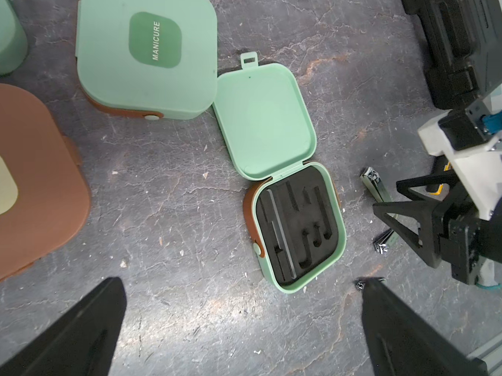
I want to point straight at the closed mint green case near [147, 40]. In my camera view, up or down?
up

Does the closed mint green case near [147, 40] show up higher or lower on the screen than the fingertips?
Higher.

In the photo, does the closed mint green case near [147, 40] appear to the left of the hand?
Yes.

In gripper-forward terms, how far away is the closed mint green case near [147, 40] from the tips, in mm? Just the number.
153

